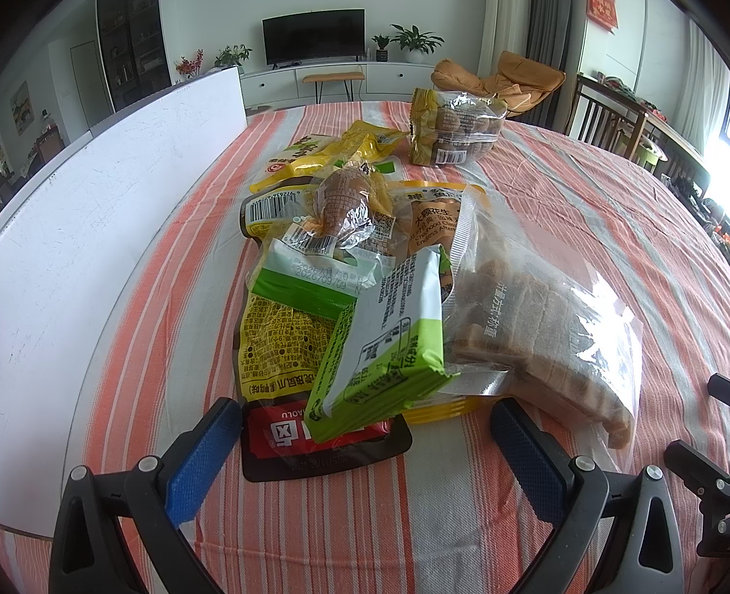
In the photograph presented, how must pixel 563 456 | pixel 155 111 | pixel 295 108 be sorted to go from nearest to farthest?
pixel 563 456, pixel 155 111, pixel 295 108

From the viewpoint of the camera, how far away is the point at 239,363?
11.4cm

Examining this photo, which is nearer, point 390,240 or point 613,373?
point 613,373

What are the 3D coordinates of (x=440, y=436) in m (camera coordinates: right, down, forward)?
(0.030, 0.054, 0.103)

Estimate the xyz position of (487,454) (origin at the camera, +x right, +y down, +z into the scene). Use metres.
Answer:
(0.049, 0.061, 0.097)

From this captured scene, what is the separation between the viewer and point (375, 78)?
201.6 centimetres

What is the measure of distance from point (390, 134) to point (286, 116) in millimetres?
209

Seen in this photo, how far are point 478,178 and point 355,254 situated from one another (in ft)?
0.559

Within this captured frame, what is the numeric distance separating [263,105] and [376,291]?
9.217 ft

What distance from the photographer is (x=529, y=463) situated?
0.073 meters

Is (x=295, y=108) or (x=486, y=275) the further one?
(x=295, y=108)

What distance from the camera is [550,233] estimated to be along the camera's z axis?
0.181 meters

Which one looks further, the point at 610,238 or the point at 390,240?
the point at 610,238

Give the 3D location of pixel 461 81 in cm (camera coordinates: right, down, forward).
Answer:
(62.8, -143.7, 148.4)

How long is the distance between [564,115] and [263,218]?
2.632 m

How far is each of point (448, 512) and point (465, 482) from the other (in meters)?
0.014

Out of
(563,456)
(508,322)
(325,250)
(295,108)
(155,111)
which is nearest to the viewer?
(563,456)

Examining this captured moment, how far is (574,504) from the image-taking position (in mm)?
44

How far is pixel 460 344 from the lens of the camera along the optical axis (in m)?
0.088

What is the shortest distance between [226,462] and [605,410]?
152 millimetres

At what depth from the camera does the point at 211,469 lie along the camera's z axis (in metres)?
0.075

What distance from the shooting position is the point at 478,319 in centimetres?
9.1

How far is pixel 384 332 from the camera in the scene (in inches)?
3.00
